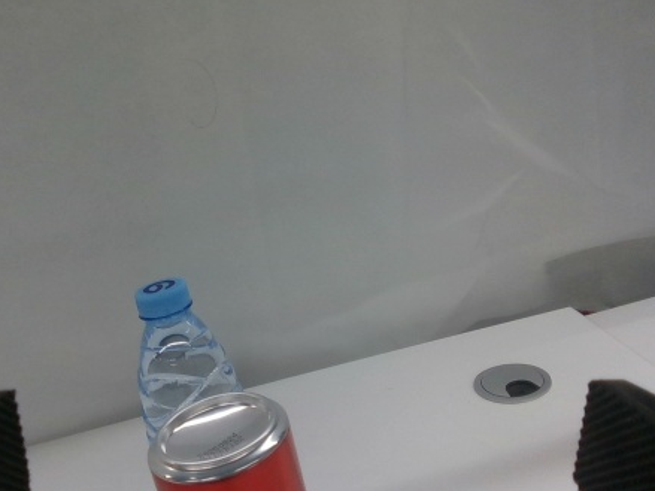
Input: What is the distance between the camera and the can near x=229, y=463? I need it in centimetres.
Output: 28.5 centimetres.
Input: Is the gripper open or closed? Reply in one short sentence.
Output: The gripper is open.
Input: Based on this photo, what's the distance between the can near x=229, y=463 and point x=296, y=72? I need it in centimetres.
Output: 36.2 centimetres.
Input: Depth reading at point x=176, y=135? I need it in centimetres.
Output: 54.6 centimetres.
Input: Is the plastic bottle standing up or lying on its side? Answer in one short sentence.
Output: The bottle is standing upright.
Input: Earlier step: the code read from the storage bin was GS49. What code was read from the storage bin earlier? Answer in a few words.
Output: The code was GS49.
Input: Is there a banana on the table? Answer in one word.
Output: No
Input: the depth at point x=567, y=211? I need it in centimetres.
Output: 66.8 centimetres.
